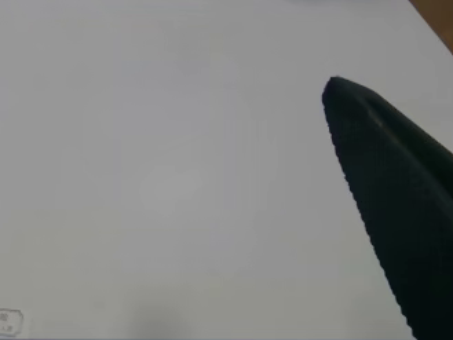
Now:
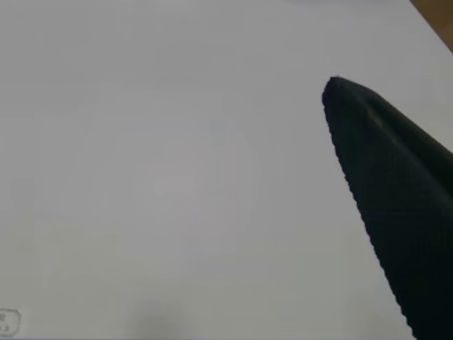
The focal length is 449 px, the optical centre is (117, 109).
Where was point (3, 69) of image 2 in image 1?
[5, 70]
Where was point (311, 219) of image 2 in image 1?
[312, 220]
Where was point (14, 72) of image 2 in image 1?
[16, 73]
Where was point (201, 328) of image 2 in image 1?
[202, 328]
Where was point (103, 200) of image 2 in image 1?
[105, 200]
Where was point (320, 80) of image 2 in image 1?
[320, 80]
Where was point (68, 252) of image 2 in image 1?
[69, 252]
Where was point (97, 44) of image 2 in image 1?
[98, 45]
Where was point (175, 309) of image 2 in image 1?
[176, 309]
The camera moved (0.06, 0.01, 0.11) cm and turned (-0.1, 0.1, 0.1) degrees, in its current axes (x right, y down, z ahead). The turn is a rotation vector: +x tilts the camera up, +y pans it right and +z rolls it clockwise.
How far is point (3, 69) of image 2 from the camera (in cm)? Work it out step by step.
Match in image 1: (5, 70)
Lens distortion: small
Corrected for the turn = (5, 70) rotated by (0.1, -0.1, -0.1) degrees = (4, 69)
Disparity in x = 4 - 3 = 1 px, too small to triangulate
Depth ≈ 34.0 cm
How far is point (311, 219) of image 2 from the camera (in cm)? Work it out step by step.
Match in image 1: (312, 220)
Lens distortion: small
Corrected for the turn = (312, 220) rotated by (0.1, -0.1, -0.1) degrees = (311, 219)
Disparity in x = 311 - 311 = 0 px, too small to triangulate
Depth ≈ 26.7 cm
